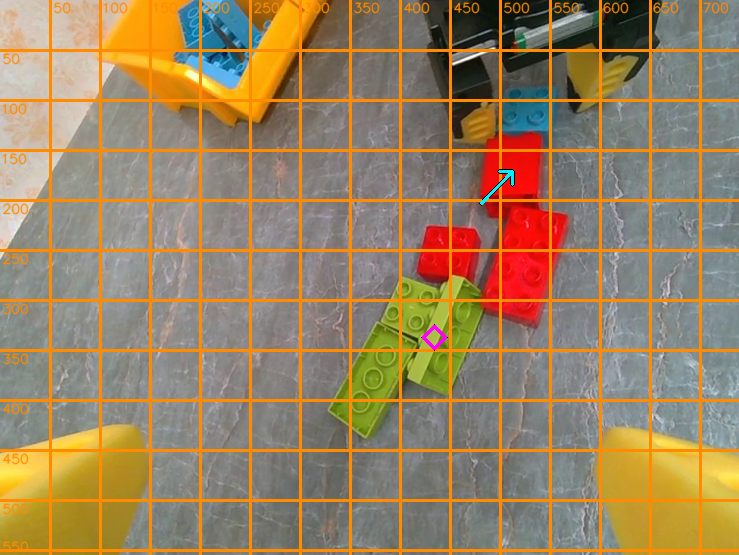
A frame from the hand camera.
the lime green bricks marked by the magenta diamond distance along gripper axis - 6 inches.
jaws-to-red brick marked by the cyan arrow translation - 3 inches right, 1 inch up and 8 inches forward.
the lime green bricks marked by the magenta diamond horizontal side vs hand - Right.
